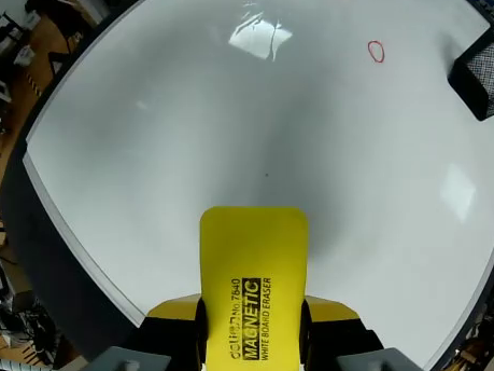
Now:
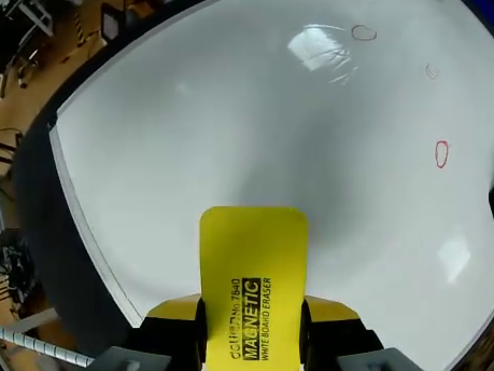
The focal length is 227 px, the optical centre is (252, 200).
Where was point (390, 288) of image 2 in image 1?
[378, 188]
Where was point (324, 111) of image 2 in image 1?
[246, 52]
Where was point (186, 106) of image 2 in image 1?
[129, 93]
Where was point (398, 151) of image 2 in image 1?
[330, 60]
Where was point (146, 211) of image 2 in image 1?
[115, 192]
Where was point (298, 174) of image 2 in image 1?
[237, 107]
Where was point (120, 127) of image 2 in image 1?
[81, 134]
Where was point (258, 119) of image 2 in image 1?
[190, 78]
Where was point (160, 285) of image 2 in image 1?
[142, 258]
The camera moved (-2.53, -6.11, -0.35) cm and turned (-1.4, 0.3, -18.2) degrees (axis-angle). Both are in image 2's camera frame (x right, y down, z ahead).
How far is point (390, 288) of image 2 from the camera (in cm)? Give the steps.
Match in image 1: (378, 188)
Lens distortion: too large to triangulate
Estimated depth ≈ 16.8 cm
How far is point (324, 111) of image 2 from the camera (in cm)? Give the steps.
Match in image 1: (246, 52)
Lens distortion: too large to triangulate
Estimated depth ≈ 18.2 cm
